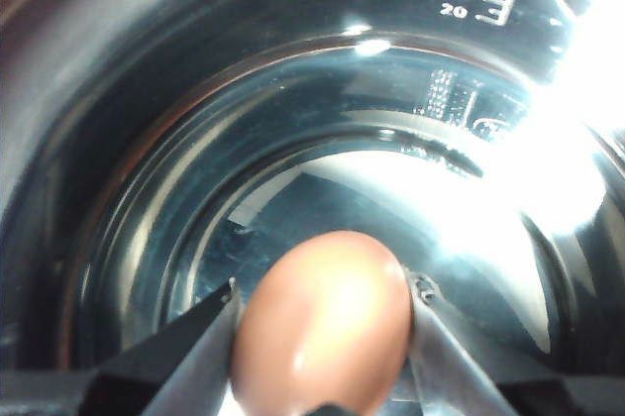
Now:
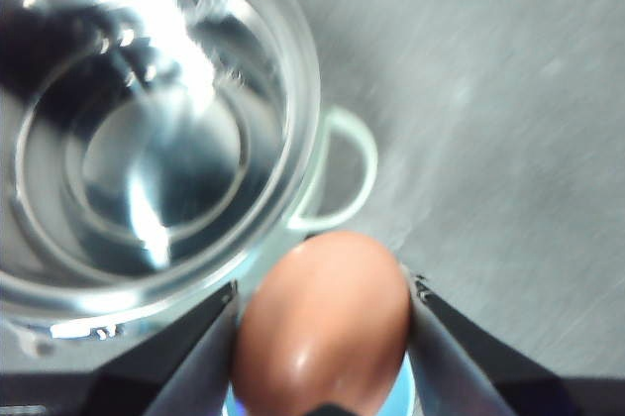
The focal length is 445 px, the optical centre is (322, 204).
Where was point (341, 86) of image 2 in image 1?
out of view
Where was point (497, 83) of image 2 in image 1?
out of view
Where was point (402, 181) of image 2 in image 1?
out of view
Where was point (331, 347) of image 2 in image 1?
moved
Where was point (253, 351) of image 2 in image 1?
moved
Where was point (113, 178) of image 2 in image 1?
hidden
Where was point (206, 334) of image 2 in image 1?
on the gripper
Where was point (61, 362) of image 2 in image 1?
out of view
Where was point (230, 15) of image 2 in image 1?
out of view
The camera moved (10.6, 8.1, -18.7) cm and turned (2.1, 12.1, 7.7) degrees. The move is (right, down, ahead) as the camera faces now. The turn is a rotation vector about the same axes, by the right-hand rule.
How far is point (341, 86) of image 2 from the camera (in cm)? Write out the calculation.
Same point in image 1: out of view, so can't triangulate
Depth ≈ 38.4 cm
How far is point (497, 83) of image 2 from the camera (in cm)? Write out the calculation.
Same point in image 1: out of view, so can't triangulate
Depth ≈ 38.6 cm
